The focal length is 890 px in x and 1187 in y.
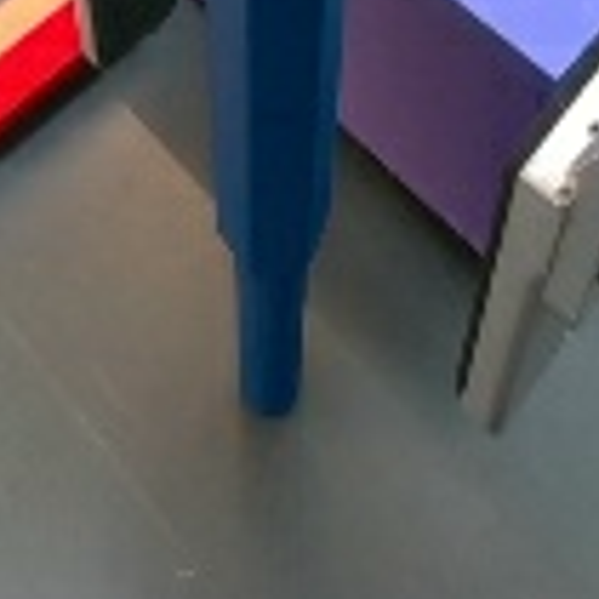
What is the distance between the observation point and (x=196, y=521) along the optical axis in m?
0.198

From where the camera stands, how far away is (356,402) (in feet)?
0.701

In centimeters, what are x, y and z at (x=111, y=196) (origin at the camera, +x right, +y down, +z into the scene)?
(-5.1, -2.1, 23.8)

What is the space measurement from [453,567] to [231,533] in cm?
4.9

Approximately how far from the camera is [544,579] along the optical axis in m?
0.196

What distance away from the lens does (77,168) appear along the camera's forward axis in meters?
0.242

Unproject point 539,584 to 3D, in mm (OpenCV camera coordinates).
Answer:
(52, 47, 195)

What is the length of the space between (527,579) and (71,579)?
0.100m

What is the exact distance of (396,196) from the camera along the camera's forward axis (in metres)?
0.243

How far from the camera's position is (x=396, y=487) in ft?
0.670

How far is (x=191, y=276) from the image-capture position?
228mm

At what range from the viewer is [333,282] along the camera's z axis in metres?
0.229

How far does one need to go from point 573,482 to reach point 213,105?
4.31 inches

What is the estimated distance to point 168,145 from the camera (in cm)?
24.8

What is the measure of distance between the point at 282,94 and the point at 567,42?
77 mm

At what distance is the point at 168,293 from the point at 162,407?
0.025m

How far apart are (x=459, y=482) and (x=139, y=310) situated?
0.275 feet

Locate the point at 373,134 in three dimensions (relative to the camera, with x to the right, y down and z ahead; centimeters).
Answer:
(1.9, -3.2, 23.7)
